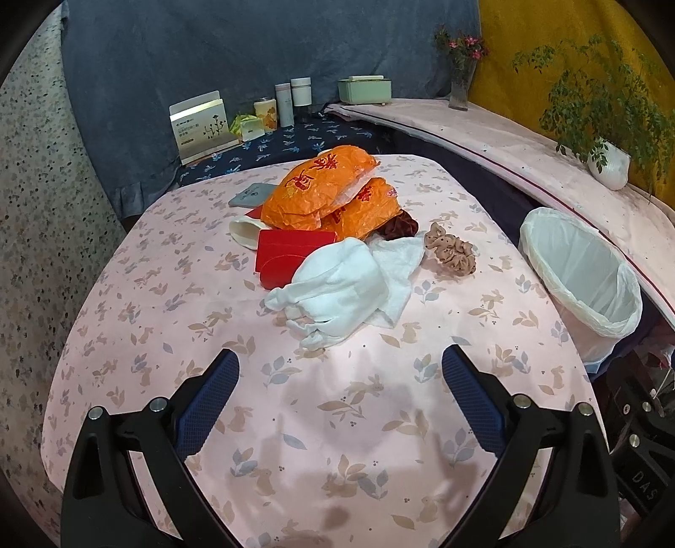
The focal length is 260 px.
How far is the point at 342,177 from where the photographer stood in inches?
10.04

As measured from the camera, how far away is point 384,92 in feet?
2.722

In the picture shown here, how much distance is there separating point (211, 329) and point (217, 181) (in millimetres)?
399

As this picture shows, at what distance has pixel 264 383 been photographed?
0.197m

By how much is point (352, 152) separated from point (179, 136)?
2.658 ft

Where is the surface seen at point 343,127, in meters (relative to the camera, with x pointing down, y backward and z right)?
(-0.546, -0.859, 0.019)

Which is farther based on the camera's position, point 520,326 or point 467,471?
point 520,326

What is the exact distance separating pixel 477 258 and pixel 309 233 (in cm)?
20.2

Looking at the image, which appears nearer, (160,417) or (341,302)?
(160,417)

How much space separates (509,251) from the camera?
28.4cm

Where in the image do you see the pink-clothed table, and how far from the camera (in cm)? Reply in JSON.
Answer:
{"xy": [169, 321], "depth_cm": 24.5}

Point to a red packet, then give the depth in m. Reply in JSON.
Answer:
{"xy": [282, 254], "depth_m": 0.242}

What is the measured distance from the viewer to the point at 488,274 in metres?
0.265

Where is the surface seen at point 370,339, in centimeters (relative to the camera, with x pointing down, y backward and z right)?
(5.8, -22.2, 2.8)

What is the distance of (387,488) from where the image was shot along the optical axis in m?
0.132

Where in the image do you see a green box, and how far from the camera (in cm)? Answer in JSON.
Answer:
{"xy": [364, 87], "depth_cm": 79.9}

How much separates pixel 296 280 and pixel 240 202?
0.249m

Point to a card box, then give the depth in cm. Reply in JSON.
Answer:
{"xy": [200, 124], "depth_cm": 73.7}

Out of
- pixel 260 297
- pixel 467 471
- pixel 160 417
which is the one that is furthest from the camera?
pixel 260 297

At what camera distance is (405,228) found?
271 millimetres

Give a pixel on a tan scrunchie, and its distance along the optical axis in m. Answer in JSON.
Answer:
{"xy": [452, 253], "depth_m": 0.246}

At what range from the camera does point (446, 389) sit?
0.181 meters
